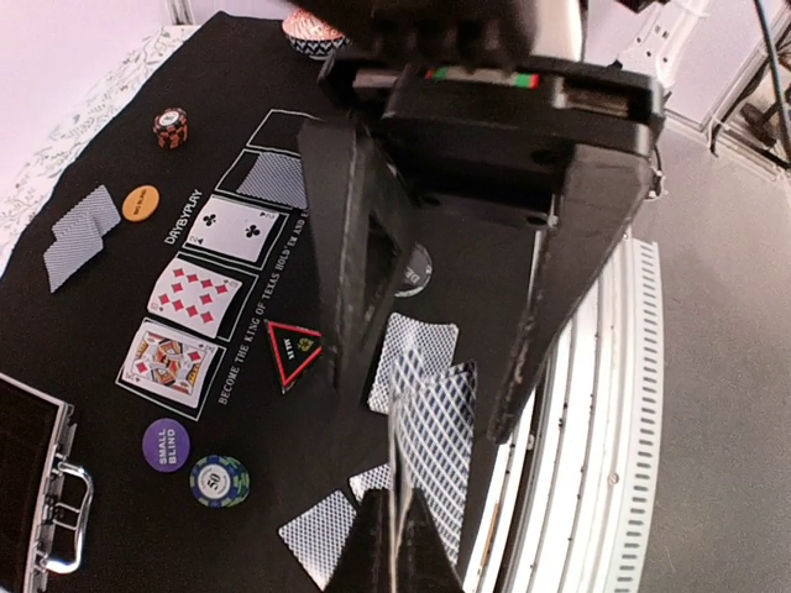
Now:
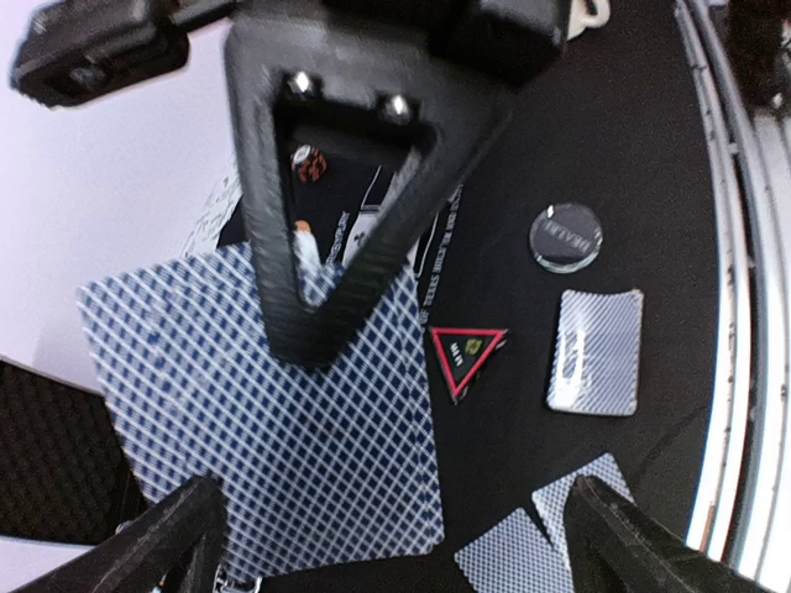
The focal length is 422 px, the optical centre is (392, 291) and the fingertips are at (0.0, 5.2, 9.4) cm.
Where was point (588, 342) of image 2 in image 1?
[407, 359]
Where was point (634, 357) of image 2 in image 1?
[443, 378]
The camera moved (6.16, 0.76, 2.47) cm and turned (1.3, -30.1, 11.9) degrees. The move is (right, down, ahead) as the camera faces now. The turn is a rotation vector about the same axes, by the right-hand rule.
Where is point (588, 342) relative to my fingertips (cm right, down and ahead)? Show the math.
In image 1: (407, 359)
Lens distortion: too large to triangulate
Depth by eye ≈ 27.1 cm
Right of the camera ≈ 13.7 cm
Down from the camera ≈ 3.6 cm
From the fingertips = (right, down, depth) - fingertips = (13.7, 3.6, 27.1) - (0.0, 5.2, 9.4) = (13.7, -1.6, 17.7) cm
Is that point where the fingertips would close? no
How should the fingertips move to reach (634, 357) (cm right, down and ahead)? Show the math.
In image 1: (443, 378)
Lens distortion: too large to triangulate
Depth by eye ≈ 24.2 cm
Right of the camera ≈ 15.8 cm
Down from the camera ≈ 4.3 cm
From the fingertips = (right, down, depth) - fingertips = (15.8, 4.3, 24.2) - (0.0, 5.2, 9.4) = (15.8, -0.9, 14.8) cm
Is that point where the fingertips would close? no
